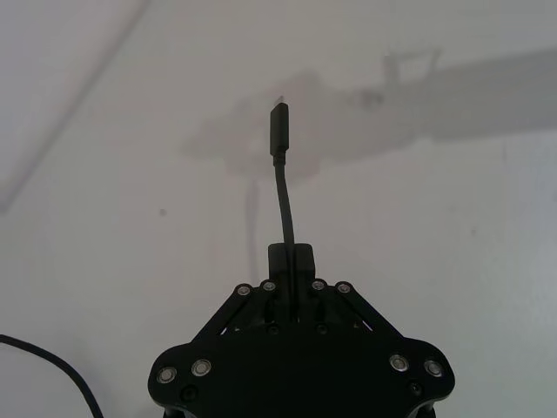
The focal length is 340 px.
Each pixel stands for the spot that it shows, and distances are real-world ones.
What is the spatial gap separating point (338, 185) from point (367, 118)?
0.06m

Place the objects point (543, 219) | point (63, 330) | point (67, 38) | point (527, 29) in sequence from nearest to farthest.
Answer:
point (543, 219) → point (527, 29) → point (63, 330) → point (67, 38)

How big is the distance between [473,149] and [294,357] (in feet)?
0.63

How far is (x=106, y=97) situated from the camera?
376 millimetres

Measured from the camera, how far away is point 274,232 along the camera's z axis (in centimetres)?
25.3

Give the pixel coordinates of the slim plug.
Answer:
(278,131)

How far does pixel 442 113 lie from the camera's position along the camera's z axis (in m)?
0.24

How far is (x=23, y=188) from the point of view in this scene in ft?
1.22

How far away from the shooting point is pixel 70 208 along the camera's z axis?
0.34m

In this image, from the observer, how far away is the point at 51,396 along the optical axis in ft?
0.87

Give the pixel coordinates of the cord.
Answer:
(285, 205)

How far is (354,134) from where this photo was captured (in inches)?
10.15

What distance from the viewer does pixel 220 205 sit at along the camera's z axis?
278 mm

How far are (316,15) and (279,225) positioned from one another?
206 mm

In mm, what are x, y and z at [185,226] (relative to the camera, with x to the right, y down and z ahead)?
(-76, 14, 283)

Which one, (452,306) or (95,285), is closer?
(452,306)

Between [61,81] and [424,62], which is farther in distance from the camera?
[61,81]

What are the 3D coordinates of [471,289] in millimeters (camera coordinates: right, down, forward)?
(112, 46, 197)

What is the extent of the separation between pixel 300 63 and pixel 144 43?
8.07 inches
